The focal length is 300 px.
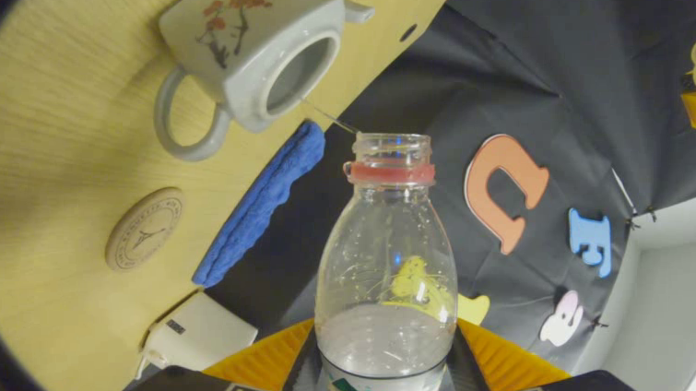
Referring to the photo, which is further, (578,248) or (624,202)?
(624,202)

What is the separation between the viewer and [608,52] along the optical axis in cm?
48.1

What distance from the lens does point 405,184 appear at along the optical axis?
0.109m

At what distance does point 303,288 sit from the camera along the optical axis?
25.36 inches

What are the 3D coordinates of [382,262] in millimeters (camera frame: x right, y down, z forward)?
(12, 28, 106)

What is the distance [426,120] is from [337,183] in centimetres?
32.2

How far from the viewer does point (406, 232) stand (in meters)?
0.108

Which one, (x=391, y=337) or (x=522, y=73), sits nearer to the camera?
(x=391, y=337)

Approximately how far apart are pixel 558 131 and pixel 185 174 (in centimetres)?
115.7

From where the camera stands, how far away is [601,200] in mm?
960

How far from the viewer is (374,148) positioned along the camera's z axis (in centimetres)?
11.1

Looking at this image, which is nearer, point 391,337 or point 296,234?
point 391,337

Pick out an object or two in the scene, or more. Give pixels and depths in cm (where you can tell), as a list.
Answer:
- wooden table [75, 130]
- white teapot [250, 42]: 9.6 cm
- round coaster [145, 229]
- clear water bottle [388, 260]

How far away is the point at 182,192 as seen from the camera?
11.69 inches

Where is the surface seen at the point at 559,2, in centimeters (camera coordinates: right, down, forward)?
(52.5, -58.6, 45.6)

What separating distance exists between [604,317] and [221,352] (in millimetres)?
1506

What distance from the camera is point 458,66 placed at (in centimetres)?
84.0

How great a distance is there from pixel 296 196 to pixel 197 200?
346mm
